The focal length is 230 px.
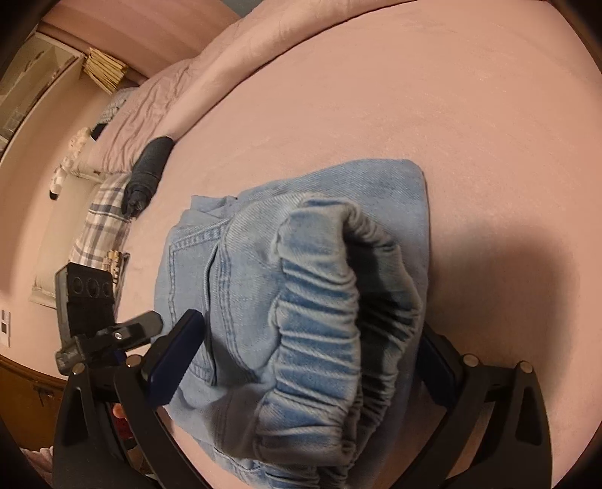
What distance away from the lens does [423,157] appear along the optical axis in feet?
0.393

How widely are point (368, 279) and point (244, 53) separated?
0.444m

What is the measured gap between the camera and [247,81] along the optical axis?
34.7 cm

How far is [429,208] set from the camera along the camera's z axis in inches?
4.37

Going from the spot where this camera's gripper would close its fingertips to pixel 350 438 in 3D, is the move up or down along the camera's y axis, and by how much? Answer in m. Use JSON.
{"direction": "down", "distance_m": 0.036}

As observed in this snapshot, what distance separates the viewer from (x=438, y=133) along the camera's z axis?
0.381ft

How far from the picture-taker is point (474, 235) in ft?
0.304

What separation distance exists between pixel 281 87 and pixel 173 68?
1.066 metres

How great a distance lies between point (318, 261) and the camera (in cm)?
6.9

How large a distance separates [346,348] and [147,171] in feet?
2.041

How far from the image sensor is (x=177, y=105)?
44.6 cm

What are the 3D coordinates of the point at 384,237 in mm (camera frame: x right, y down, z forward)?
(30, -3, 80)

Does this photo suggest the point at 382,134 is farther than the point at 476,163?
Yes

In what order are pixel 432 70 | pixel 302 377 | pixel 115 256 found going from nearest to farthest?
pixel 302 377 → pixel 432 70 → pixel 115 256

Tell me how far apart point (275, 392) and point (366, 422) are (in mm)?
43

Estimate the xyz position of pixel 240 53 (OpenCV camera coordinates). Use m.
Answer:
(-0.115, -0.355, 0.305)

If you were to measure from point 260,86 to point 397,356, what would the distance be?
15.23 inches

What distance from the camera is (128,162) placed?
2.115ft

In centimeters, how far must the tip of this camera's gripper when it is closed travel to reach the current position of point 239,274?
5.0

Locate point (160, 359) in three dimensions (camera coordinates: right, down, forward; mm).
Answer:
(-55, 44, 68)

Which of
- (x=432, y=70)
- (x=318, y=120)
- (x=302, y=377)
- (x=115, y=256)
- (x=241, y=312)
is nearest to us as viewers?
(x=302, y=377)

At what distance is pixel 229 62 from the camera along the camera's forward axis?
1.061 feet

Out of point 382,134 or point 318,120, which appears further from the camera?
point 318,120

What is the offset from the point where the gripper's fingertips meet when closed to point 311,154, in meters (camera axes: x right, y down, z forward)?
(0.006, -0.110, 0.051)

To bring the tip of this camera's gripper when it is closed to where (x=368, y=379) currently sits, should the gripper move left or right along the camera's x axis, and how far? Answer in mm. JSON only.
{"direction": "right", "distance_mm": 25}

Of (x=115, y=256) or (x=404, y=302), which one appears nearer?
(x=404, y=302)

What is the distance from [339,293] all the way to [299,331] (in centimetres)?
1.9
